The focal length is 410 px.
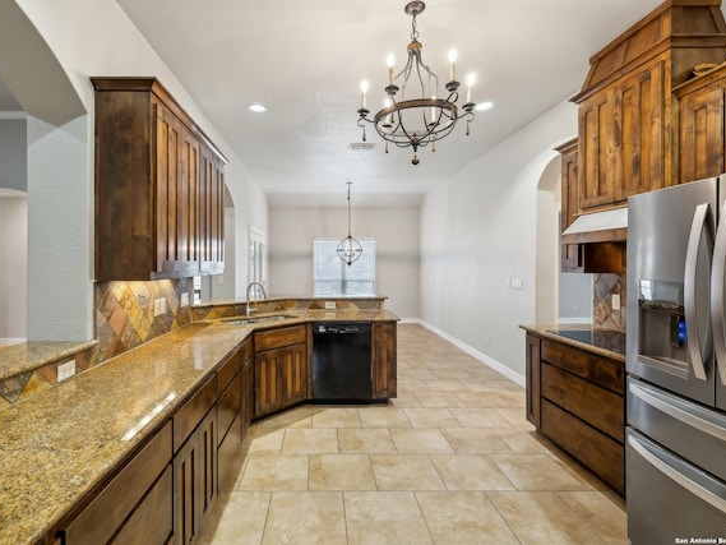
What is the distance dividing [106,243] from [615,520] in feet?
10.7

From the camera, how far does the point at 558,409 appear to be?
3.02 metres

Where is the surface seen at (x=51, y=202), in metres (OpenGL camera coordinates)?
(-1.64, 0.37, -2.20)

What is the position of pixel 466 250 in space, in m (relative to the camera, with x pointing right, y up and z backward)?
(1.77, 0.37, -6.87)

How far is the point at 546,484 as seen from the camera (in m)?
2.65

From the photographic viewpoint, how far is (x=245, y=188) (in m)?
7.11

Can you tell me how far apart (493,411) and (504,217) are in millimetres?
2614

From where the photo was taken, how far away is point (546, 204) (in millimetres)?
4545

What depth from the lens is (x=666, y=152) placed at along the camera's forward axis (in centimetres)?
235

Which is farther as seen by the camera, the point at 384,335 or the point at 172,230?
the point at 384,335

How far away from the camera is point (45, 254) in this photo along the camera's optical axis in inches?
86.5

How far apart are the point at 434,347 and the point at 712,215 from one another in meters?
5.83

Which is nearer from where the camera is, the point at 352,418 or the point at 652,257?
the point at 652,257

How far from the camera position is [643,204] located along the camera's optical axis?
200 centimetres

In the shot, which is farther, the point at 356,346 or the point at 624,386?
the point at 356,346

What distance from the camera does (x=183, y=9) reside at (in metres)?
2.67

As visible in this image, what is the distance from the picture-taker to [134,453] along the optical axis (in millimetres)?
1357

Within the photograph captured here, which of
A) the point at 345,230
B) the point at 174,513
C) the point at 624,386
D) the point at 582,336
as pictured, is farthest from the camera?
the point at 345,230

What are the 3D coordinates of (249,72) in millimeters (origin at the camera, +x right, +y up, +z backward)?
(-971, 1721, -3525)

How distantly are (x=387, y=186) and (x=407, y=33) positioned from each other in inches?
230

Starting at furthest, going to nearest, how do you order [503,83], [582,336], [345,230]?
[345,230], [503,83], [582,336]

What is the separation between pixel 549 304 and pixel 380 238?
20.7 ft

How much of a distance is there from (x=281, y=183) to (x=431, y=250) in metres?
3.61
